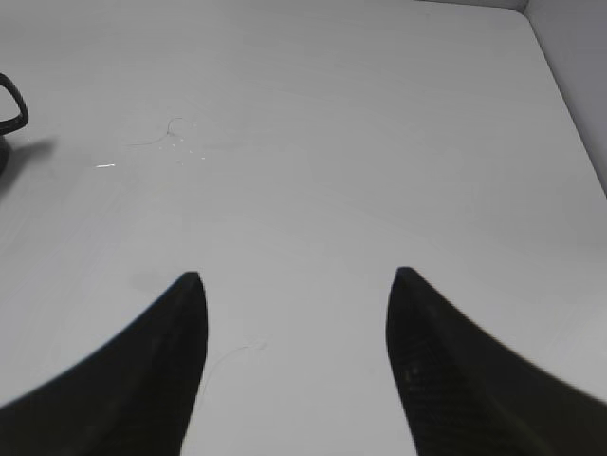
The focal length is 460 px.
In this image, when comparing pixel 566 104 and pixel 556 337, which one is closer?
pixel 556 337

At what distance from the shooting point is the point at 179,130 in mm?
446

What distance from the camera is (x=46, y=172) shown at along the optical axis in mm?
405

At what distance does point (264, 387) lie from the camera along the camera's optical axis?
306mm

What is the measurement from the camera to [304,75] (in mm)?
510

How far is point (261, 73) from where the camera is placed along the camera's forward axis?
50.8cm

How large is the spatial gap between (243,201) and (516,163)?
0.262 metres

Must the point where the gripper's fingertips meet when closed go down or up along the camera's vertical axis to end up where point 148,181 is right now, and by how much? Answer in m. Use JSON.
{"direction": "up", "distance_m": 0.050}

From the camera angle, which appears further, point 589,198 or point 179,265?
point 589,198

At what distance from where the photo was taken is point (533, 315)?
0.350 m

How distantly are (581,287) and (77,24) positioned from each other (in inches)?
22.85

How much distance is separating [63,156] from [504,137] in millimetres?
418

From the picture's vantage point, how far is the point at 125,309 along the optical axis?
13.09 inches

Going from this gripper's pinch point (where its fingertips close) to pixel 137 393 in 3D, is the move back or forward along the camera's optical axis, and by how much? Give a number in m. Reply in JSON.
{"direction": "back", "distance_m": 0.050}

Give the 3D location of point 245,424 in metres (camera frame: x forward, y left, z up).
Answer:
(0.292, 0.038, -0.133)

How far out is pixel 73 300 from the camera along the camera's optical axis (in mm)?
334

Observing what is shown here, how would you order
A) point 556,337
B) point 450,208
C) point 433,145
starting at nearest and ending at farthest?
point 556,337 → point 450,208 → point 433,145

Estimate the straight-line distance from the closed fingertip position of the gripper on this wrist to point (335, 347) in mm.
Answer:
217

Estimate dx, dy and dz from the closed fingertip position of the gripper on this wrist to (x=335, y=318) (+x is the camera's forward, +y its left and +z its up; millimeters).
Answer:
(217, -23, -53)

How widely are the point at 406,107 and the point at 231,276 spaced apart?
0.262 metres

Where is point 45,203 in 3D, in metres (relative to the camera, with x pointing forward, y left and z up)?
(0.384, 0.213, 0.006)

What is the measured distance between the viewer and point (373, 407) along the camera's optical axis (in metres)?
0.303

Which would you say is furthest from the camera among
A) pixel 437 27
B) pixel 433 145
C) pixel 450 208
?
pixel 437 27

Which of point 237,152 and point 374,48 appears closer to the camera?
point 237,152

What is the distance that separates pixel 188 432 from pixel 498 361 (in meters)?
0.257

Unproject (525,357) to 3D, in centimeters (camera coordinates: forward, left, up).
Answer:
(33.0, -15.5, -10.3)
